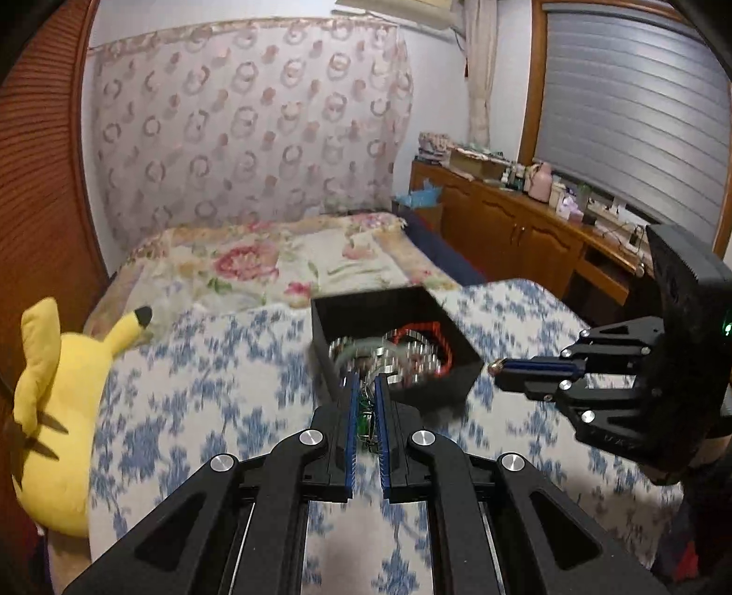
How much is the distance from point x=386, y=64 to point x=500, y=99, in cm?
I get 87.8 cm.
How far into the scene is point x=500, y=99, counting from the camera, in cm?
It's about 160.2 cm away.
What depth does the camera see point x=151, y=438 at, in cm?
Maybe 18.5 cm.
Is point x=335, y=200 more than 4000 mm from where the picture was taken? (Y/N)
N
